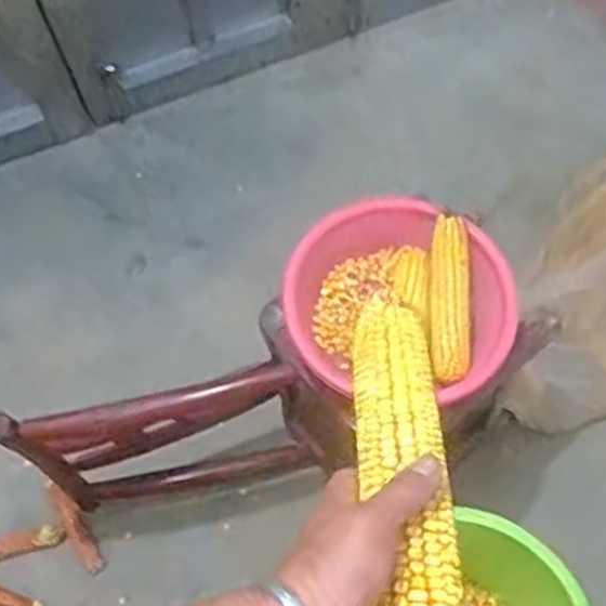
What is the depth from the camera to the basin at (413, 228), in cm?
104.7
